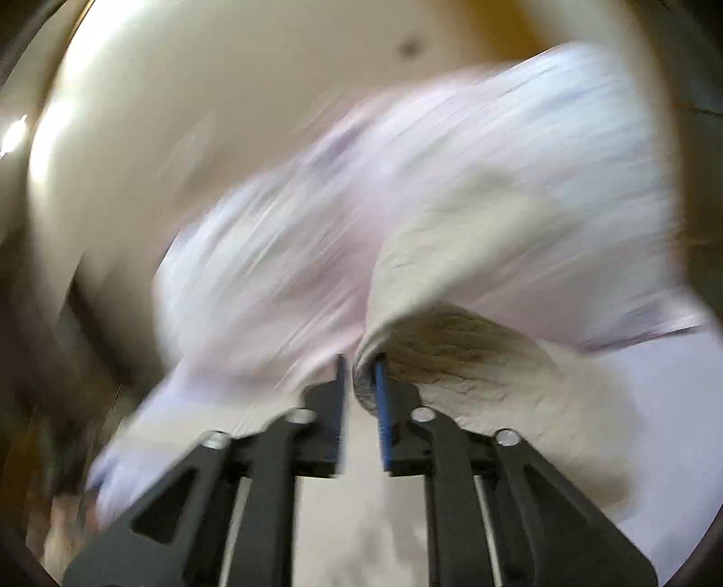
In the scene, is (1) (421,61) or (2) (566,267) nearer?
(2) (566,267)

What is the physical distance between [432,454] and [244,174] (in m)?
0.570

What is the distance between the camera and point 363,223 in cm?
35.7

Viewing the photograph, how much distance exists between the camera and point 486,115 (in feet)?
0.768

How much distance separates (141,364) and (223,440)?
127.1cm

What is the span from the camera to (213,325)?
1.449ft

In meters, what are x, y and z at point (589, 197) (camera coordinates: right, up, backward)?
(0.237, 0.103, -0.201)

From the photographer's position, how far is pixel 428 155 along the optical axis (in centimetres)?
27.5

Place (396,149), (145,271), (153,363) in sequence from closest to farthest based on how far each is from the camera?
1. (396,149)
2. (145,271)
3. (153,363)

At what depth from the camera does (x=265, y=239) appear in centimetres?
39.0

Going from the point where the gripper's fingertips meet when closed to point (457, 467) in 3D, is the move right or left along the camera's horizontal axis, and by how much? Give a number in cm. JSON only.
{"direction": "right", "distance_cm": 2.3}

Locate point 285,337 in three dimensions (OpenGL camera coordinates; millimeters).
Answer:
(-112, -62, -408)

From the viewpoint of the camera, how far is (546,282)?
0.254m

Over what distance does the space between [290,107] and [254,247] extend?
0.870 ft

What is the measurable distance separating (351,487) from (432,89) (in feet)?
1.571

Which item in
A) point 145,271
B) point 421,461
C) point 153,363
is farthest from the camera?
point 153,363

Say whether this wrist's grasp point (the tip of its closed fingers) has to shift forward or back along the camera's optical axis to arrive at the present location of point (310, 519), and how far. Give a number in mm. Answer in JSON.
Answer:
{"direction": "forward", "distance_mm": 93}

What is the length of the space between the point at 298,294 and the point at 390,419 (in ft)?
1.105

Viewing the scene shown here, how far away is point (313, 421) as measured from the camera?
79 millimetres

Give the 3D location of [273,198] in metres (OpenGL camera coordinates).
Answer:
(-0.129, 0.146, -0.382)

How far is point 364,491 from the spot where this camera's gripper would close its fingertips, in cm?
19.3

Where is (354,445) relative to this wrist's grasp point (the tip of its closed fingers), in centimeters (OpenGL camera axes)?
(-0.8, -13.7, -16.4)

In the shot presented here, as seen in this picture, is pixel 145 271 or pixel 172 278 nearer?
pixel 172 278

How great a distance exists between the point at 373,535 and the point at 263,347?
0.317 meters

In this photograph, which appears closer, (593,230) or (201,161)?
(593,230)

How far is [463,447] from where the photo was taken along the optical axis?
62 millimetres

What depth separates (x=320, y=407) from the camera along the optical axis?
8.8 centimetres
